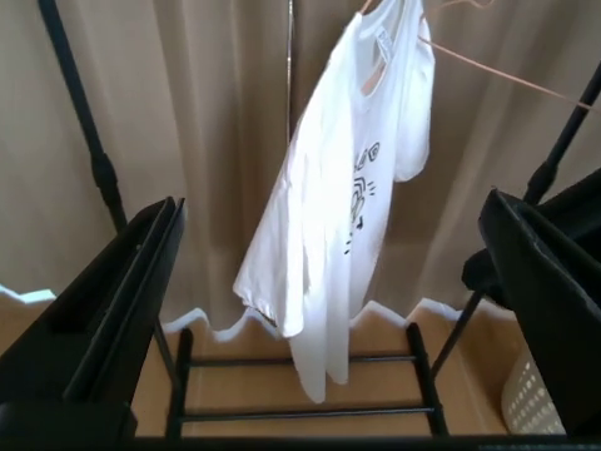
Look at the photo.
**What distance separates pixel <187, 295> from the camera? No need to be exact.**
about 1267 millimeters

**Hey, which is nearer the camera, pixel <137, 125> or pixel <199, 328>?**
pixel <137, 125>

**In terms of distance from the camera, does pixel <1, 129> exceed pixel <277, 311>?**
yes

**Depth of pixel <582, 158> from the viewer? No need to be exact.**
about 974 millimeters

**What's the range from the camera to pixel <488, 162>? No need to be exact.**
about 996 millimeters

